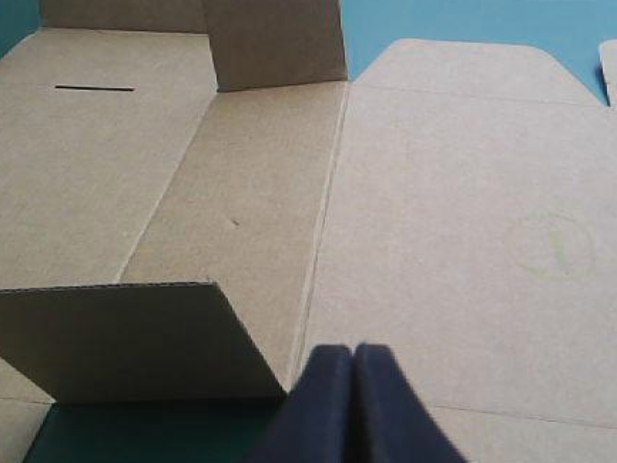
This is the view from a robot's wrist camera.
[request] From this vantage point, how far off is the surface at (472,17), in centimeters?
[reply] 60.4 centimeters
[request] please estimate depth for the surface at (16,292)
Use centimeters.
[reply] 23.1 centimeters
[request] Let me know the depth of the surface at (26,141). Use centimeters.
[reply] 46.6 centimeters
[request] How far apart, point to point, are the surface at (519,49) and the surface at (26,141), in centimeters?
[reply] 36.9 centimeters
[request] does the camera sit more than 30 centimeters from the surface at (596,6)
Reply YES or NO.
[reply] YES
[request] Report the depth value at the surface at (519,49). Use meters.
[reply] 0.549 meters
